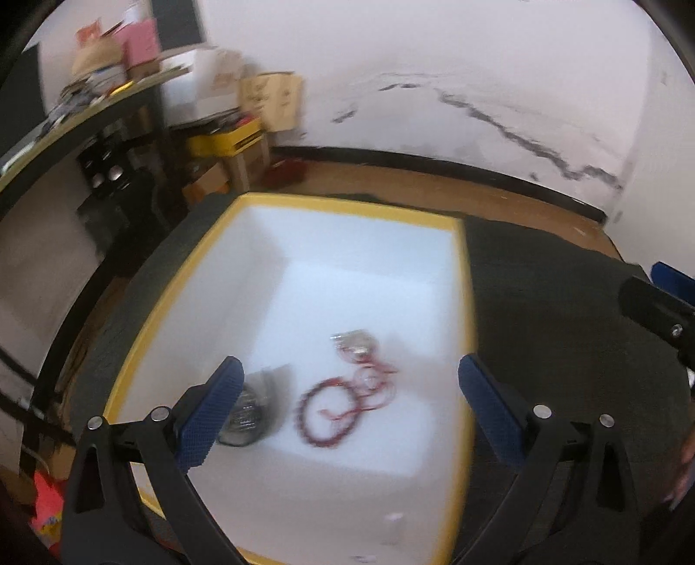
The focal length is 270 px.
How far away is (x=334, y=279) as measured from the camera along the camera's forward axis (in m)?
0.338

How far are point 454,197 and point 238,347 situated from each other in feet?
4.508

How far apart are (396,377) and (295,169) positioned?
4.408 ft

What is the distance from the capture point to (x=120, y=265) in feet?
2.779

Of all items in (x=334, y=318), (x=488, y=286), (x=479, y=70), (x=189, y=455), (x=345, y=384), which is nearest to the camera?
(x=189, y=455)

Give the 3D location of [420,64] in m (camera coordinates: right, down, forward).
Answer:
(0.374, -1.136, 1.006)

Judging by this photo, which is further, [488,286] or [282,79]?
[282,79]

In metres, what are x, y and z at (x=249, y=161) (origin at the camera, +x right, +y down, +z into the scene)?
(-0.500, -0.604, 1.176)

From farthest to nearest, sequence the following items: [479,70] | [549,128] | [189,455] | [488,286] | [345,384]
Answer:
[549,128], [479,70], [488,286], [345,384], [189,455]

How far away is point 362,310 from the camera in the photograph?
309mm

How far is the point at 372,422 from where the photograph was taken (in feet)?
0.740

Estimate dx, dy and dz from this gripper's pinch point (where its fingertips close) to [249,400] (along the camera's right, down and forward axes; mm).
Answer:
(-94, 77, 91)

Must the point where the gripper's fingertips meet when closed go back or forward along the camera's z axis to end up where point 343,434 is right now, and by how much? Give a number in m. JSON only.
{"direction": "forward", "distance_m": 0.087}

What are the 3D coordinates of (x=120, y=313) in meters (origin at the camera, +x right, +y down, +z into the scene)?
(-0.348, 0.048, 0.293)

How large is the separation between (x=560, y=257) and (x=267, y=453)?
1.808 feet

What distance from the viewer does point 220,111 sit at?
1.009 m

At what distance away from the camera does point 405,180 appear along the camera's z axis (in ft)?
4.667

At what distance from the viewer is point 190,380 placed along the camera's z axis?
0.755 feet

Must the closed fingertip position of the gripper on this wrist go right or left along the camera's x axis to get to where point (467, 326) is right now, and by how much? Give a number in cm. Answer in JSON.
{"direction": "right", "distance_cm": 8.5}

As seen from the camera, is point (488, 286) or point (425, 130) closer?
point (488, 286)

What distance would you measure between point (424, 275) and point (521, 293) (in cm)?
16.2

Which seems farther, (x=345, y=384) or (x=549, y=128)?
(x=549, y=128)

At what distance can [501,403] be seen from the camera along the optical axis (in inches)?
2.77

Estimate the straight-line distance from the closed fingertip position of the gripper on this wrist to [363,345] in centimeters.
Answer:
15.4

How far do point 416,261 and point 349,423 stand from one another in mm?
192

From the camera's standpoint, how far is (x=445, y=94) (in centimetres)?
110.8

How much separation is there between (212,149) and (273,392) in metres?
1.198
